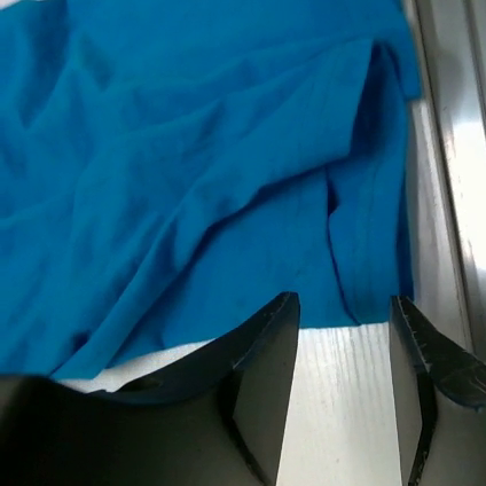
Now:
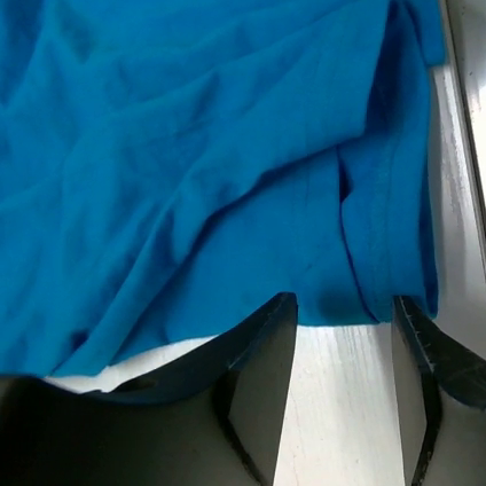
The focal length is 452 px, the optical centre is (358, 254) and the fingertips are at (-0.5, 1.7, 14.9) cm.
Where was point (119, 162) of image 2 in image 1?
[129, 177]
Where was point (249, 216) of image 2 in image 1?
[245, 228]
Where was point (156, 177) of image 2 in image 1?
[162, 191]
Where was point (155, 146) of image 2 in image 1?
[163, 163]
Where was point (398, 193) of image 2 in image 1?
[379, 207]
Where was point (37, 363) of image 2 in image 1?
[37, 365]
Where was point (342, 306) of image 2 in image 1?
[327, 310]
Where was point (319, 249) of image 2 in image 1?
[307, 256]
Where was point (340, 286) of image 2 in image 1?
[325, 290]
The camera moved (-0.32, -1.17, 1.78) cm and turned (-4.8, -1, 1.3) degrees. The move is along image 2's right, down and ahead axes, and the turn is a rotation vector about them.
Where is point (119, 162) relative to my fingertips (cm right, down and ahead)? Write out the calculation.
In image 1: (129, 177)
Lens distortion: small
Corrected for the turn = (129, 177) rotated by (4.8, 1, -1.3) degrees = (133, 143)
Disparity in y = 143 - 162 = -19 px
Pixels from centre = 143 - 254 = -111 px
Depth = (focal length · move down - pixels from centre · move ahead) / disparity = (452 · (-1.17) - (-111) · 1.78) / (-19) = (-528.84 - (-197.58)) / (-19) = -331.26 / (-19) = 17.4 cm
Right of the camera = (x - centre x) · depth / focal length = (119 - 358) · 17.4 / 452 = -9.2 cm
Down from the camera = (y - centre y) · depth / focal length = (162 - 254) · 17.4 / 452 = -3.5 cm
Offset = (right, down, depth) - fingertips = (-9.2, -3.5, 17.4) - (-0.5, 1.7, 14.9) = (-8.7, -5.2, 2.5) cm
Between the fingers? no
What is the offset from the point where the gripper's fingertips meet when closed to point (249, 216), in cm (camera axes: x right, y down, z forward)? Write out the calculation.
In image 1: (245, 228)
Lens distortion: small
Corrected for the turn = (245, 228) rotated by (4.8, 1, -1.3) degrees = (251, 192)
Disparity in y = 192 - 216 = -24 px
Pixels from centre = 192 - 254 = -62 px
Depth = (focal length · move down - pixels from centre · move ahead) / disparity = (452 · (-1.17) - (-62) · 1.78) / (-24) = (-528.84 - (-110.36)) / (-24) = -418.48 / (-24) = 17.4 cm
Right of the camera = (x - centre x) · depth / focal length = (249 - 358) · 17.4 / 452 = -4.2 cm
Down from the camera = (y - centre y) · depth / focal length = (216 - 254) · 17.4 / 452 = -1.5 cm
Offset = (right, down, depth) - fingertips = (-4.2, -1.5, 17.4) - (-0.5, 1.7, 14.9) = (-3.7, -3.2, 2.5) cm
Between the fingers? no
